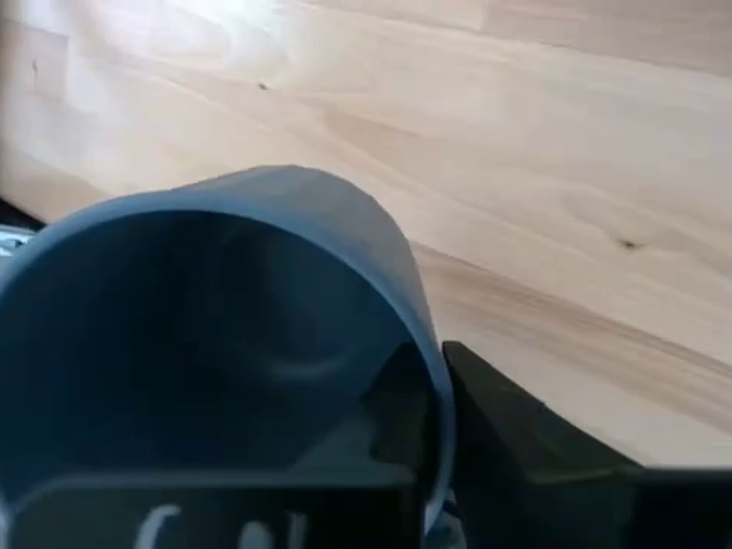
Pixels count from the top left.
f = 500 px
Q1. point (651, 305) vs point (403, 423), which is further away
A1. That's point (651, 305).

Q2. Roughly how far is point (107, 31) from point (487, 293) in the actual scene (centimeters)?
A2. Somewhere around 30.7 centimetres.

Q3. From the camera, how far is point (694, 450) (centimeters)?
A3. That's 18.1 centimetres.

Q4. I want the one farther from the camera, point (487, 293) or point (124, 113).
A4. Point (124, 113), by depth.

